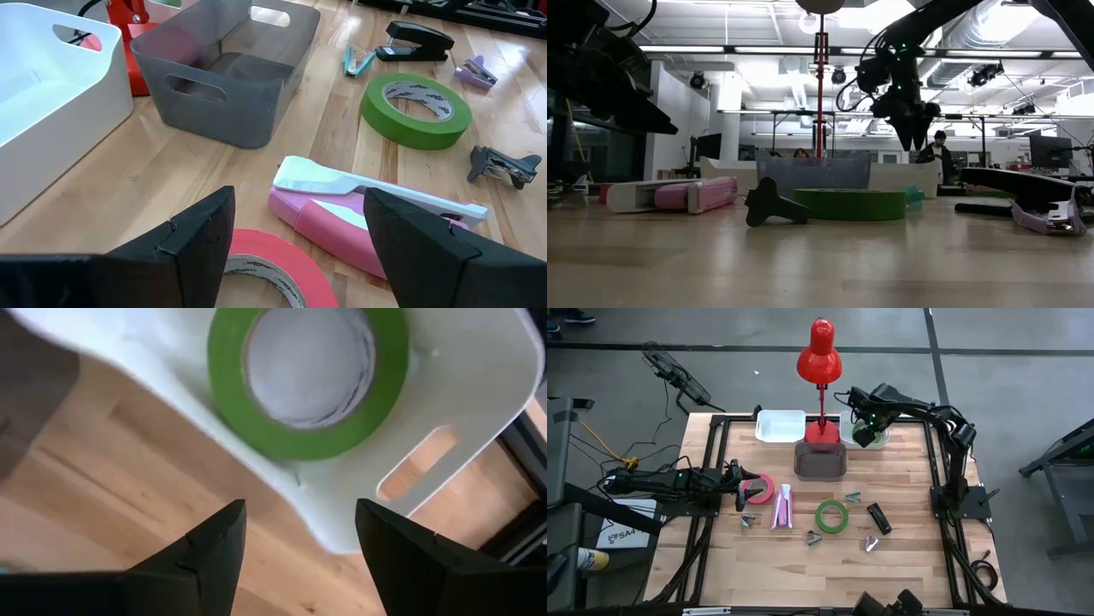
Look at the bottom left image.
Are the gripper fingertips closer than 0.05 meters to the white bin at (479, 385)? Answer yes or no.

no

